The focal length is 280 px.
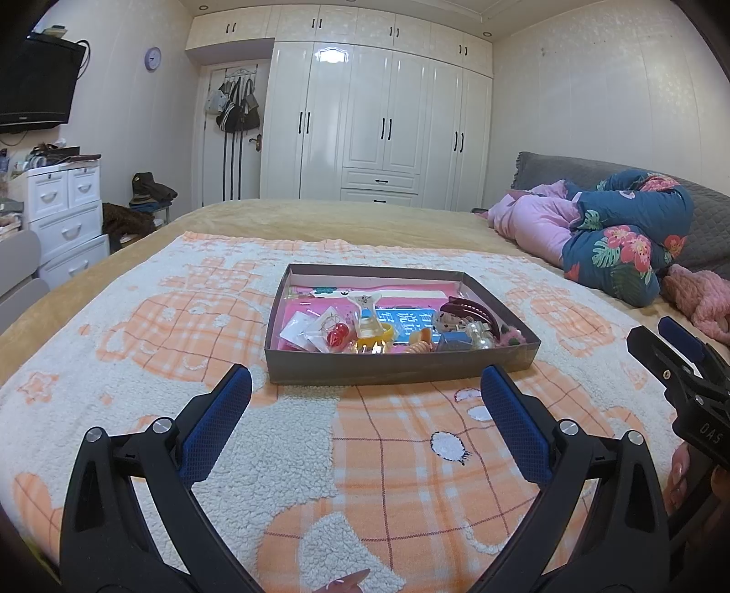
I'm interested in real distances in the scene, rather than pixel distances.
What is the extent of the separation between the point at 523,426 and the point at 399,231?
0.93 m

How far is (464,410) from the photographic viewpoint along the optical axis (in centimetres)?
22.8

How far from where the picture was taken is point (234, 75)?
2.29m

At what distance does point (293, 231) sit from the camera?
0.79m

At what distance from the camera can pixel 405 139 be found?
2492 millimetres

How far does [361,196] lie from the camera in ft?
8.75

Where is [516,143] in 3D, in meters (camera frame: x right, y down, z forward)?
(1.466, -1.432, 2.163)

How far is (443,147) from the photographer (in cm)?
256.8

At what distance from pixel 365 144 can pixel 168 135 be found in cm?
201.3

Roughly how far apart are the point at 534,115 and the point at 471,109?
793mm

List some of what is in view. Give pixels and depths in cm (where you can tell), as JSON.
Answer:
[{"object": "shallow brown cardboard tray", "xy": [402, 367], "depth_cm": 25.2}, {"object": "yellow ring", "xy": [374, 333]}, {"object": "dark red hair clip", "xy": [468, 308], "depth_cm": 35.9}, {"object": "clear bag", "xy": [336, 338]}]

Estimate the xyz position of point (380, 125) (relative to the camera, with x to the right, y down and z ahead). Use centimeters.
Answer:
(15.5, -160.8, 240.2)

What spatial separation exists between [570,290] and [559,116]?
2.06 meters

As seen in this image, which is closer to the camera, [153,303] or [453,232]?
[153,303]

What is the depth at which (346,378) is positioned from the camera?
24.8 cm

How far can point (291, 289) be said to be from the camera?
1.399 feet

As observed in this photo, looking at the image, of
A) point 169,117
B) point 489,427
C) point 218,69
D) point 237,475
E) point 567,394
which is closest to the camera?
point 237,475

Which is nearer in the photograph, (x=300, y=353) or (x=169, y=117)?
(x=300, y=353)
